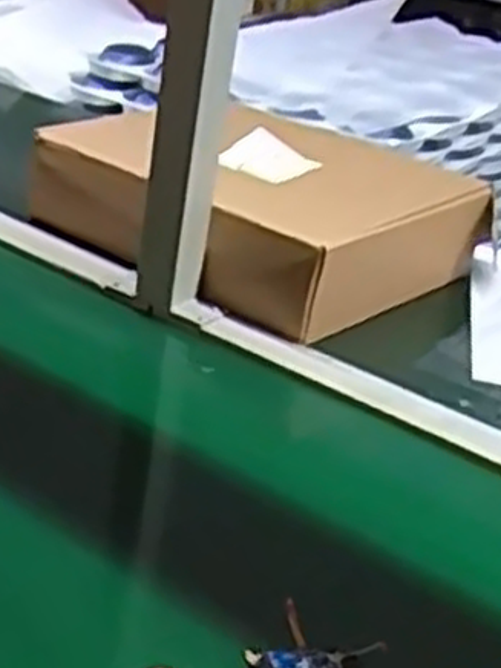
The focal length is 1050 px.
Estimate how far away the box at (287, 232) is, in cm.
95.3
